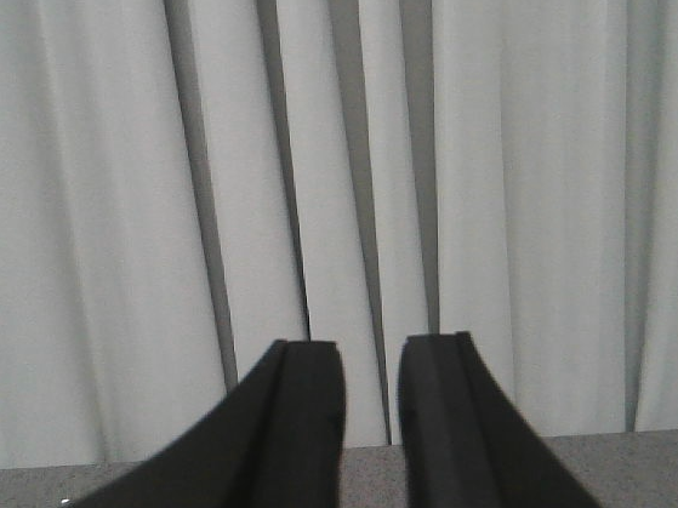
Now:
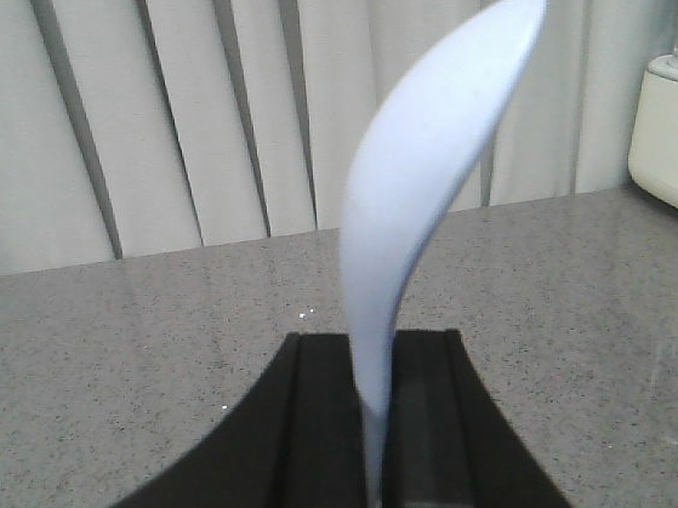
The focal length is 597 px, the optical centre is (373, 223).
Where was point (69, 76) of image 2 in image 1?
[220, 278]
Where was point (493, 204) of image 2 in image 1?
[639, 429]
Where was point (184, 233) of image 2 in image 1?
hidden
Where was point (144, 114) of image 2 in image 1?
[283, 316]
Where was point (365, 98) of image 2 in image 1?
[500, 309]
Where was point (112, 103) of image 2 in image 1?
[255, 305]
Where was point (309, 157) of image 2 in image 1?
hidden
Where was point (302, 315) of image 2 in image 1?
out of view
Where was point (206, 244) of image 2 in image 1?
hidden
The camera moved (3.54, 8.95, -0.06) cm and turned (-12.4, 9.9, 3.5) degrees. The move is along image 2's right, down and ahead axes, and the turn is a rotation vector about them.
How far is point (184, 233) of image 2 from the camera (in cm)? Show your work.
Match in image 1: hidden, so can't triangulate
Estimated depth ≈ 73.1 cm
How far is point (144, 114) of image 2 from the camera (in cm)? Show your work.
Match in image 1: (283, 316)
Lens distortion: small
Corrected for the turn = (283, 316) rotated by (12.4, -9.9, -3.5) degrees = (177, 196)
Disparity in y = 196 − 114 = 82 px
Pixels from centre = 196 − 223 = -27 px
Depth = (focal length × move down − pixels from centre × move ahead) ÷ disparity = (597 × 8.95 − (-27) × (-0.06)) ÷ 82 = (5343.15 − 1.62) ÷ 82 = 5341.53 ÷ 82 = 65.1 cm
